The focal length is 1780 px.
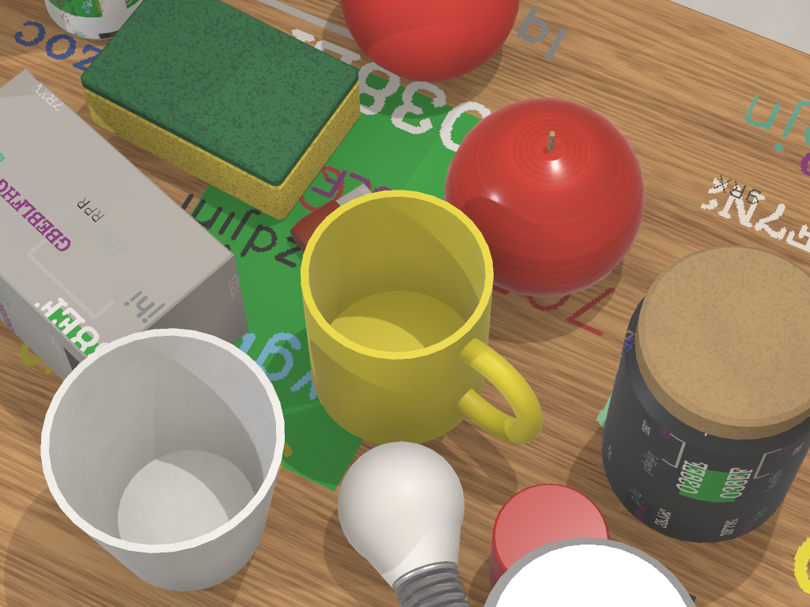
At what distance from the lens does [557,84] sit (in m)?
0.804

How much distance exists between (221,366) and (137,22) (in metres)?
0.192

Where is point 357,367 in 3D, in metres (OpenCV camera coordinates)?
(-0.018, 0.024, 0.664)

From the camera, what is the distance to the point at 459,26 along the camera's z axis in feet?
2.465

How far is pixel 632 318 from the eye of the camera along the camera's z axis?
643 millimetres

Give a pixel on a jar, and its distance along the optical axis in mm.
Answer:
(712, 395), 607 mm

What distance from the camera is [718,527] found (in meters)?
0.681

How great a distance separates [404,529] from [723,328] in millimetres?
140

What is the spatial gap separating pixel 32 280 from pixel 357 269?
0.428ft

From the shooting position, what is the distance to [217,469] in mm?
714

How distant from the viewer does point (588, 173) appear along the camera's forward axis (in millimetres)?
696

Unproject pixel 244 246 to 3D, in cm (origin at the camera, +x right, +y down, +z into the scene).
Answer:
(-6.9, -2.5, 76.6)

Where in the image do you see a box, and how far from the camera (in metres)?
[96, 240], 0.690 metres

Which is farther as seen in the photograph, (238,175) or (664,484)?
(238,175)

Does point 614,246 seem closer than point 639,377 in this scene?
No

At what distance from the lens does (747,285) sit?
626 mm

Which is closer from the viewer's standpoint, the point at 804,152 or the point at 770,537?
the point at 770,537

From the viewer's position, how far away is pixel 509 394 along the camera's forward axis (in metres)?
0.660

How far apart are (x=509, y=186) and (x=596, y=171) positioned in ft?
0.115
